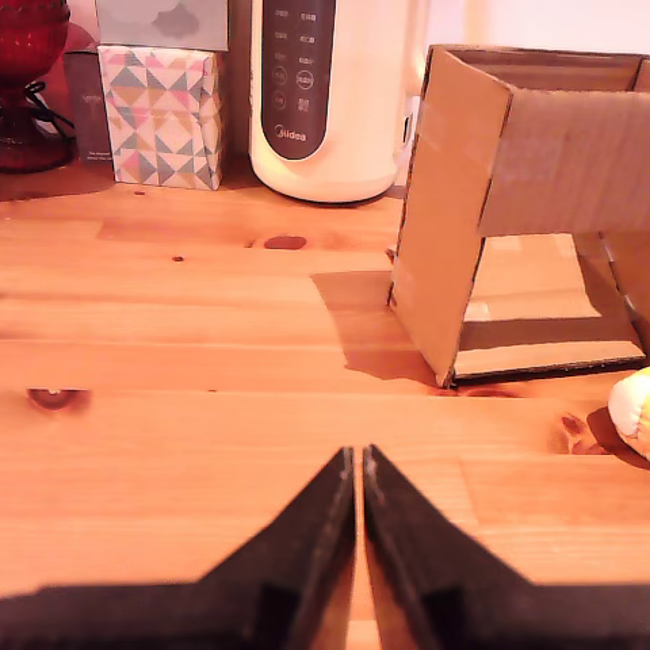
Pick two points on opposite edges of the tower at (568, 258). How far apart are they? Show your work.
Actual size: about 20.1 cm
Edges: (549, 375), (603, 53)
Size in pixels = sqrt((603 - 549)^2 + (375 - 53)^2) = 326 px
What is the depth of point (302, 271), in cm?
48.3
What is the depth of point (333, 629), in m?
0.091
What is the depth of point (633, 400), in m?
0.327
